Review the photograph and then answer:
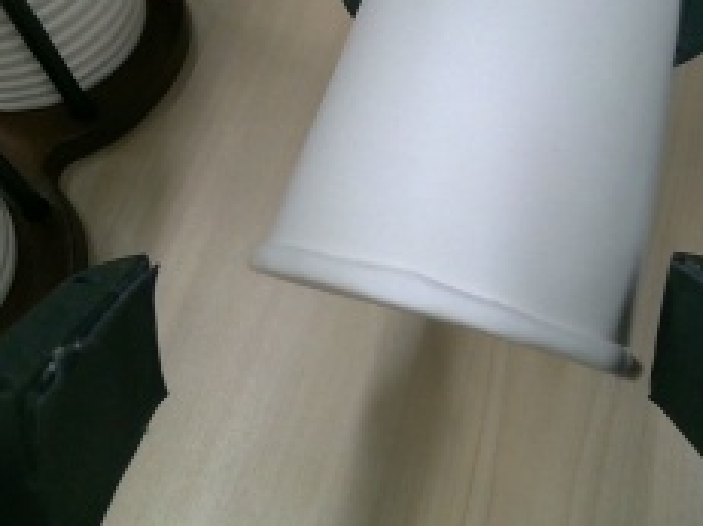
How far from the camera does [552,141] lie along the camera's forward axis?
0.094 meters

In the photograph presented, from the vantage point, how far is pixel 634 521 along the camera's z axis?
0.160 m

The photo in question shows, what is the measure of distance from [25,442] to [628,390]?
152 mm

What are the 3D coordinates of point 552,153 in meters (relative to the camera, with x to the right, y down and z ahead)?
(0.028, -0.016, 0.094)

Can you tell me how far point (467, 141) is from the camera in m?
0.093

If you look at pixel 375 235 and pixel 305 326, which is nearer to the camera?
pixel 375 235

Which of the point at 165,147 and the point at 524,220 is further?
the point at 165,147

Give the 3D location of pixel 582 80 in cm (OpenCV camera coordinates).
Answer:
(3.4, -2.7, 9.6)

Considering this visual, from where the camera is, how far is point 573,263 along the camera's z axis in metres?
0.093

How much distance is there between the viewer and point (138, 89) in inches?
8.56

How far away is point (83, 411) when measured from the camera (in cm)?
7.5

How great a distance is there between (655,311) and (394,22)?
0.393 feet

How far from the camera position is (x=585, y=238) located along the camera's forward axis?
9.4 cm

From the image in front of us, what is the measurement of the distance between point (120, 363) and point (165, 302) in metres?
0.110

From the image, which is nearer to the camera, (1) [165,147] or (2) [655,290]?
(2) [655,290]

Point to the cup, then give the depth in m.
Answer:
[488,126], 0.094 m

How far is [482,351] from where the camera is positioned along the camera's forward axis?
0.594 feet
